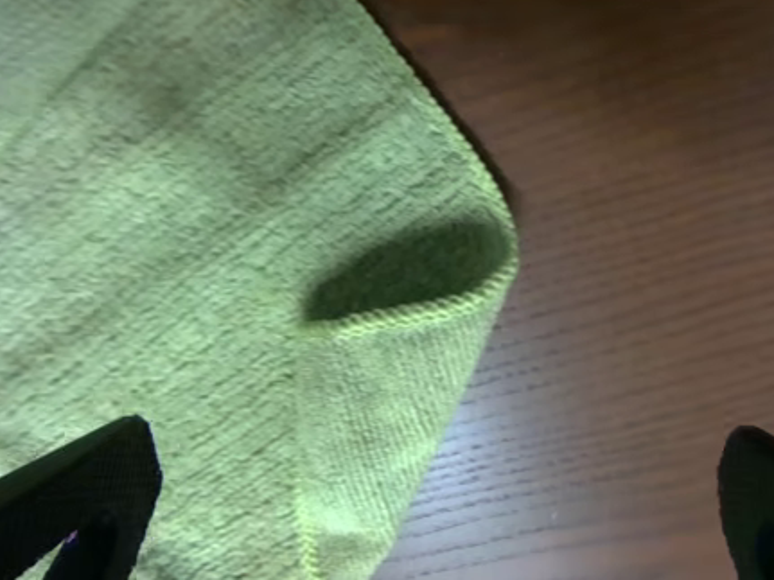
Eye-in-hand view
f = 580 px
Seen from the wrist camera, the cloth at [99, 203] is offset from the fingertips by 3.3 inches to the left.
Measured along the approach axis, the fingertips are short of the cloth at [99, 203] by 2.6 inches.
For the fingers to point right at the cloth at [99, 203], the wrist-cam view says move up.
